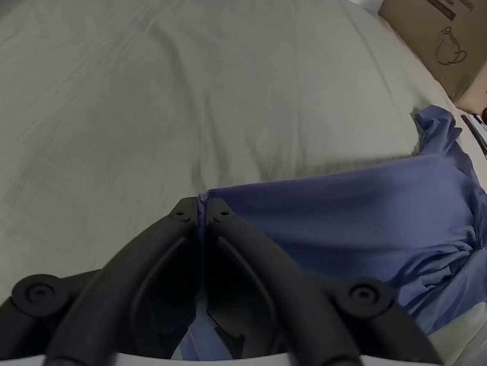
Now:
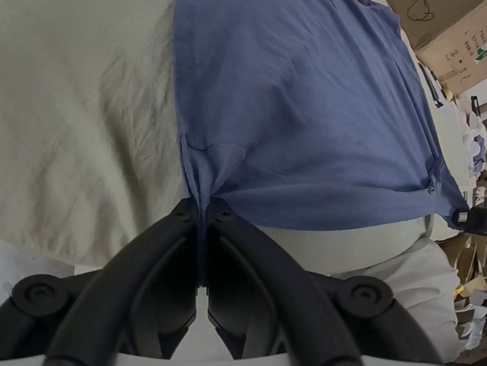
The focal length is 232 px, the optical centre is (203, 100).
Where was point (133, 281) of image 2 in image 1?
on the gripper
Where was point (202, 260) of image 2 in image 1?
on the gripper
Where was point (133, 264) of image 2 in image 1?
on the gripper
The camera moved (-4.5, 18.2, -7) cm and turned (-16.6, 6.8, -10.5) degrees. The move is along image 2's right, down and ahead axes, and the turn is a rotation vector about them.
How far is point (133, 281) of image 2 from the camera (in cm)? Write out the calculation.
Same point in image 1: it moves with the camera, so can't triangulate
Depth by eye: about 5.0 cm
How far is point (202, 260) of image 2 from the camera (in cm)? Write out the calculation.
Same point in image 1: it moves with the camera, so can't triangulate
Depth by eye: about 8.4 cm
